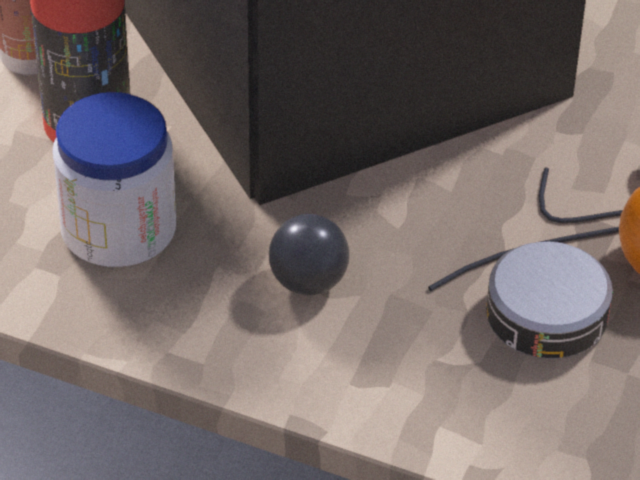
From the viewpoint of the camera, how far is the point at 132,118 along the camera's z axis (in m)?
1.55

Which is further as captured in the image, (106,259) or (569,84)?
(569,84)

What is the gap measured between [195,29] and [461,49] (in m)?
0.19

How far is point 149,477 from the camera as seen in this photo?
7.371 feet

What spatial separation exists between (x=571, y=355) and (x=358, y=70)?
252 mm

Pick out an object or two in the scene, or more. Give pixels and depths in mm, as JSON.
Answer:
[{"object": "ball", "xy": [309, 254], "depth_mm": 1541}, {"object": "jar", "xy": [115, 179], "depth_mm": 1531}]

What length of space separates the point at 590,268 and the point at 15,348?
0.40 metres

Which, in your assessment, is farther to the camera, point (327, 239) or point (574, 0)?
point (574, 0)

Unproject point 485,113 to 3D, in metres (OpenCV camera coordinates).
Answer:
(0.124, -0.095, 1.690)

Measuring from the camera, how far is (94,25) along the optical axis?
1.59 metres

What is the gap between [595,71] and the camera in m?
1.75

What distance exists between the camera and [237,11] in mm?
1534

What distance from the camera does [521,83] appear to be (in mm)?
1686

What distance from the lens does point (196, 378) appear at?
1.53 metres

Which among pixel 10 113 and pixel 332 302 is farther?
pixel 10 113

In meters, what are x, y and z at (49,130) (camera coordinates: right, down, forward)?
(-0.202, -0.082, 1.678)

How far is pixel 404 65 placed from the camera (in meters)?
1.61

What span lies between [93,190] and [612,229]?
377 millimetres
